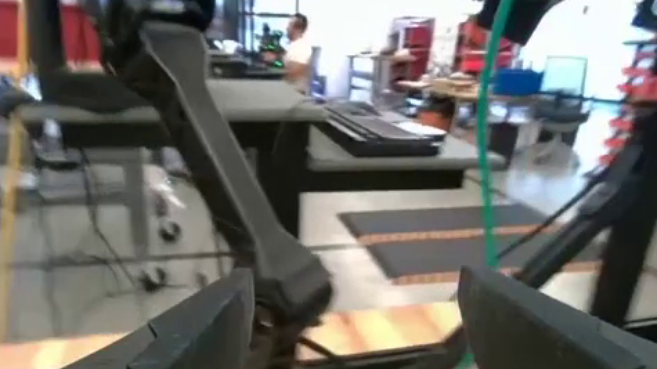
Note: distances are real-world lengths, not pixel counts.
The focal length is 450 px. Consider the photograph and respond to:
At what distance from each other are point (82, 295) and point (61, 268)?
305 millimetres

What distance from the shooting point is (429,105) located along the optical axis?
4.775 m

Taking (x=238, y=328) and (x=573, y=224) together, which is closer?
(x=238, y=328)

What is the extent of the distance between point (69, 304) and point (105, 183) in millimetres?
543

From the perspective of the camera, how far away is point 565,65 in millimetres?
4144

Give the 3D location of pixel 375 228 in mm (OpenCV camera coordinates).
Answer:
(290, 277, 2792)

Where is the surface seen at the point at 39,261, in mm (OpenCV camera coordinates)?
(-1447, 386, 2162)

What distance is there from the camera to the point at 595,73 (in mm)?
4201

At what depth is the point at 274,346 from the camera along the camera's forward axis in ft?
1.219

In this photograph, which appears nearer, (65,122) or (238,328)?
(238,328)

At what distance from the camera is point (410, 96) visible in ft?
15.885

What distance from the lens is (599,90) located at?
4.193m

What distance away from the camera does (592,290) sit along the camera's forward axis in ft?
1.564

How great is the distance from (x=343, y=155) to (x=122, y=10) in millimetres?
477

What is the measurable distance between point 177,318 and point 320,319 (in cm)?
33.0

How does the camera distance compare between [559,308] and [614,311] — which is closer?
[559,308]

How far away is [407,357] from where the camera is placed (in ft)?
1.570

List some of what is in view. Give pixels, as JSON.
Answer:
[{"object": "hanging strand", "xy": [487, 192]}]
